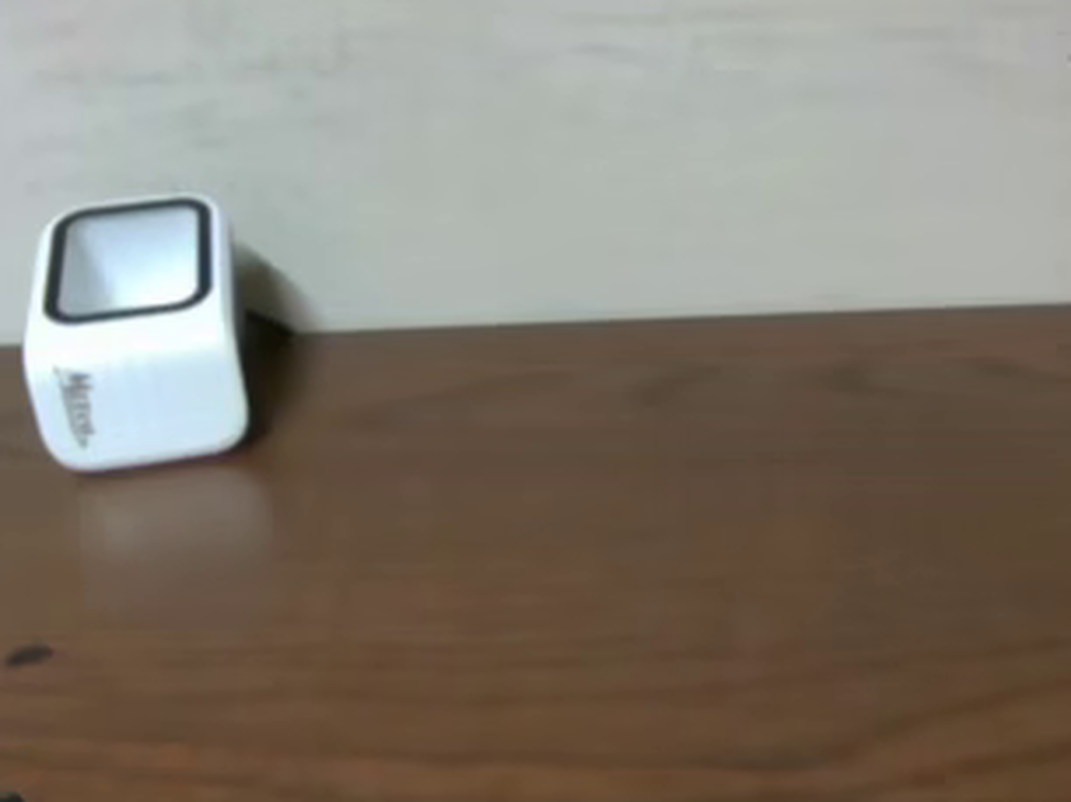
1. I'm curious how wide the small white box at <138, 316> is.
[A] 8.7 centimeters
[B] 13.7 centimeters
[A] 8.7 centimeters
